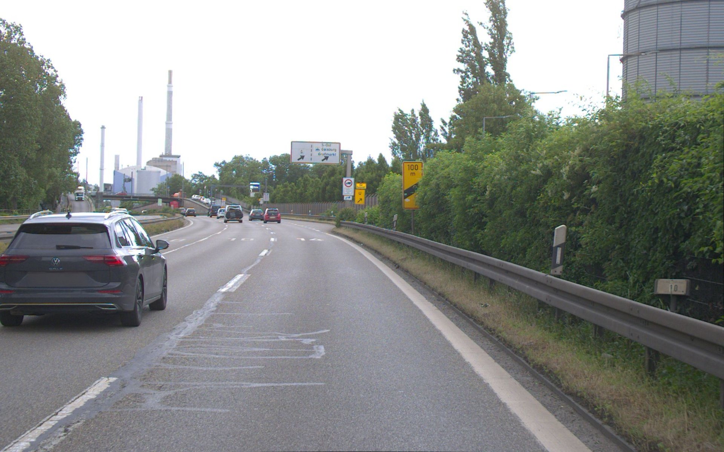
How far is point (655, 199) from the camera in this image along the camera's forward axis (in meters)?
12.8

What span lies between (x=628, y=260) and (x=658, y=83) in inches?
123

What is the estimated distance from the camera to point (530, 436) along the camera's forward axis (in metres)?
8.76

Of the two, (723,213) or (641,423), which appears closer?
(641,423)

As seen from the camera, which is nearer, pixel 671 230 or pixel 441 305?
pixel 671 230

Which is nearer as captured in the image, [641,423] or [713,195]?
[641,423]

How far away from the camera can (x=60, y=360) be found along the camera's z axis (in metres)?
12.8

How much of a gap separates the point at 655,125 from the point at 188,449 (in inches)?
280

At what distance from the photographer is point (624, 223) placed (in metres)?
14.6

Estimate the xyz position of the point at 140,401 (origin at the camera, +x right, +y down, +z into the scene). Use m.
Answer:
(-1.73, 1.41, 10.17)

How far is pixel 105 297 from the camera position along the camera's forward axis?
14468mm

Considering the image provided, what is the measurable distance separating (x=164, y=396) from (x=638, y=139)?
6.11 m

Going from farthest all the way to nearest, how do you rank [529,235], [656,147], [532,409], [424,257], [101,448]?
[424,257] > [529,235] > [656,147] > [532,409] > [101,448]

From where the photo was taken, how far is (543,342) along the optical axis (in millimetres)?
13220

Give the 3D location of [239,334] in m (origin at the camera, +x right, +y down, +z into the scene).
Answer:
(-1.47, 1.37, 15.80)

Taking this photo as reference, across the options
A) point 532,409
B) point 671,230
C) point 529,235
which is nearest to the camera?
point 532,409

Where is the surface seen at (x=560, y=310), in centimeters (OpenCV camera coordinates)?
(227, 101, 1464)

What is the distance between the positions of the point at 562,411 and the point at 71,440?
12.1ft

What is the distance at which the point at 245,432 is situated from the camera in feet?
29.0

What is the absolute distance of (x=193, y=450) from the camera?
26.7 feet

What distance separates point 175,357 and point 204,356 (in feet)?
0.98

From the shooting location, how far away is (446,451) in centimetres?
812

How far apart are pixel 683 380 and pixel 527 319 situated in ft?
21.3
